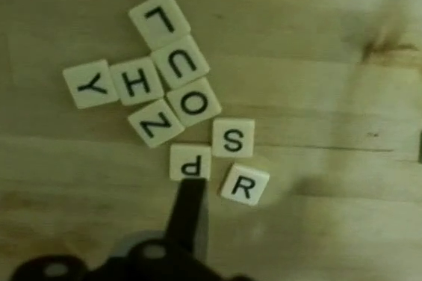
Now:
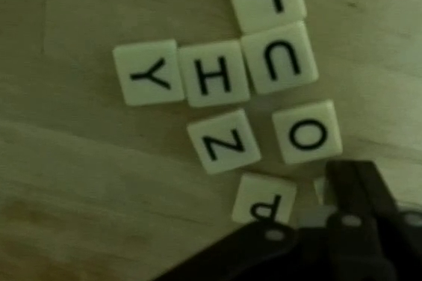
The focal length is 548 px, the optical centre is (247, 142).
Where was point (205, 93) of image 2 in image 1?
[132, 95]
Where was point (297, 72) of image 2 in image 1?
[194, 69]
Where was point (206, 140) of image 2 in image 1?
[143, 123]
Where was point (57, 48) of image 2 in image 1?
[22, 78]
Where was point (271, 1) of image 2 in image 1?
[164, 26]
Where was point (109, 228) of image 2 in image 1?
[82, 203]
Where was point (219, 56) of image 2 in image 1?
[138, 68]
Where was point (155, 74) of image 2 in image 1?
[95, 84]
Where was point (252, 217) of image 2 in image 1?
[184, 175]
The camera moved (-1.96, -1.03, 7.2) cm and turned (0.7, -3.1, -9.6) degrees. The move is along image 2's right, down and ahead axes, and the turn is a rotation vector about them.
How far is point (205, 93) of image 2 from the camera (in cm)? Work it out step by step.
Same point in image 1: (132, 95)
Lens distortion: small
Without the rotation = (132, 95) rotated by (-0.7, 3.1, 9.6) degrees = (171, 86)
Parallax in x = 171 - 205 = -34 px
Pixels from centre = 171 - 247 = -76 px
Depth = (focal length * move right - pixels from centre * move ahead) / parallax = (548 * (-1.96) - (-76) * 7.2) / (-34) = (-1074.08 - (-547.2)) / (-34) = -526.88 / (-34) = 15.5 cm
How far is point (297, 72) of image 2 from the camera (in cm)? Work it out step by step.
Same point in image 1: (194, 69)
Lens distortion: small
Without the rotation = (194, 69) rotated by (-0.7, 3.1, 9.6) degrees = (236, 71)
Parallax in x = 236 - 297 = -61 px
Pixels from centre = 236 - 247 = -11 px
Depth = (focal length * move right - pixels from centre * move ahead) / parallax = (548 * (-1.96) - (-11) * 7.2) / (-61) = (-1074.08 - (-79.2)) / (-61) = -994.88 / (-61) = 16.3 cm
